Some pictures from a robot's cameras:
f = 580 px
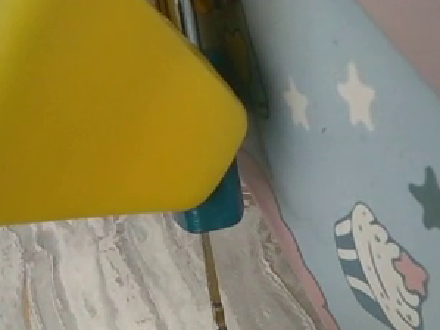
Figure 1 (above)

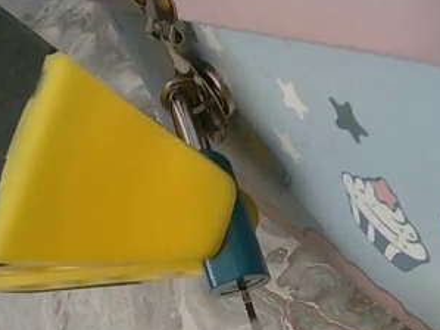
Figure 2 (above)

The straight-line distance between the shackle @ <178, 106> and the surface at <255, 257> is 0.033 m.
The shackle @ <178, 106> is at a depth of 0.113 m.
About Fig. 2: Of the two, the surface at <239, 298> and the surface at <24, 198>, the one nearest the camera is the surface at <24, 198>.
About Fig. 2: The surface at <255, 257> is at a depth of 0.100 m.
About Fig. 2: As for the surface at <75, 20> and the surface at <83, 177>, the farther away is the surface at <75, 20>.
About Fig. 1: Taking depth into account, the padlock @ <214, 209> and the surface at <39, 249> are 0.128 m apart.
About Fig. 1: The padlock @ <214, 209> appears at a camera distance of 0.080 m.
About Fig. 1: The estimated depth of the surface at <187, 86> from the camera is 0.065 m.
